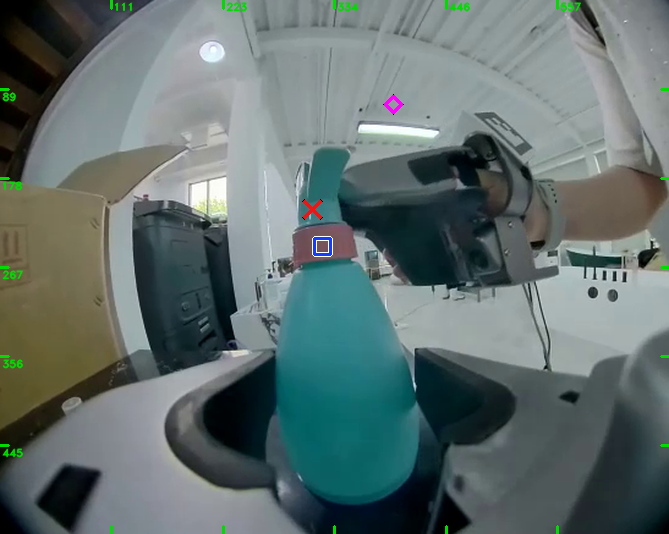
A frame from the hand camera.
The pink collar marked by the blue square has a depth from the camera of 0.10 meters.
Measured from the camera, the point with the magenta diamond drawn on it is 1.82 meters away.
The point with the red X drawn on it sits 0.11 meters from the camera.
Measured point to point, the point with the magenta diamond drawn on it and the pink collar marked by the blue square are 2.79 meters apart.
